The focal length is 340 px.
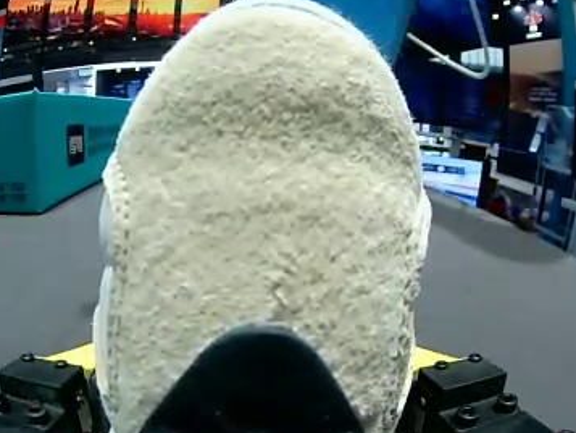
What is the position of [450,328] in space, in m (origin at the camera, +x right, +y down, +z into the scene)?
(0.094, 0.063, 0.173)

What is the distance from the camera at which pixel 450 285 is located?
226 millimetres

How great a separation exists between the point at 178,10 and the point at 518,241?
5.53 metres

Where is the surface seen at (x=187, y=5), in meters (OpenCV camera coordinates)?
(-1.500, -3.282, 4.413)

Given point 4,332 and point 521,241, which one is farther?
point 521,241

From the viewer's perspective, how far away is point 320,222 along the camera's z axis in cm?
5.6

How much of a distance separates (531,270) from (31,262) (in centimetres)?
42.5

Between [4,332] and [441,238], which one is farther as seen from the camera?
[441,238]

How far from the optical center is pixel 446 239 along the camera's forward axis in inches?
12.89

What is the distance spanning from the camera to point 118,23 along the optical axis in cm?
419.3

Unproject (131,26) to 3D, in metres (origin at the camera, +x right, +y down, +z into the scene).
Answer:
(-2.362, -2.946, 4.277)

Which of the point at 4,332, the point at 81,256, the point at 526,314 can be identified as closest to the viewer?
the point at 4,332

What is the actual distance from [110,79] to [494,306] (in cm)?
555.0

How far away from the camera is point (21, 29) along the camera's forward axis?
3.63 metres

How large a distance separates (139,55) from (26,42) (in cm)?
206.8

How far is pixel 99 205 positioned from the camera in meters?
0.36

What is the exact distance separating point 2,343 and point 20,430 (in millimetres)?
121

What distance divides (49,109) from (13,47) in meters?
5.97

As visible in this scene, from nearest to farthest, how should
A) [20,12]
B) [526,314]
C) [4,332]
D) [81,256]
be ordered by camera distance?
[4,332] < [526,314] < [81,256] < [20,12]

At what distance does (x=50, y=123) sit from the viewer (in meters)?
0.32

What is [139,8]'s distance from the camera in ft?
13.81

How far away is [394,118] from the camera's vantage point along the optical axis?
0.06 metres

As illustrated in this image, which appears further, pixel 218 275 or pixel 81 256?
pixel 81 256
